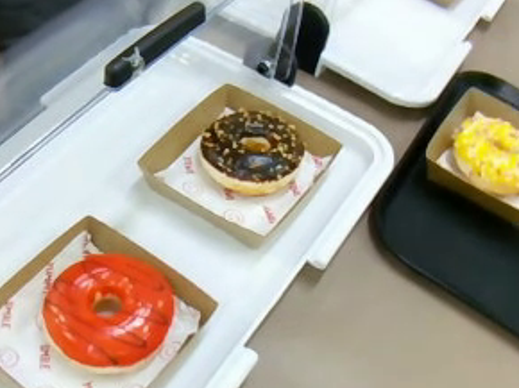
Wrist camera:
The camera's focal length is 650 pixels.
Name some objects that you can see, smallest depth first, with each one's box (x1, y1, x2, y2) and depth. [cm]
1. red frosted donut: [43, 254, 175, 370], 46.4 cm
2. chocolate donut: [200, 109, 304, 195], 56.2 cm
3. cardboard food tray: [138, 84, 342, 247], 56.9 cm

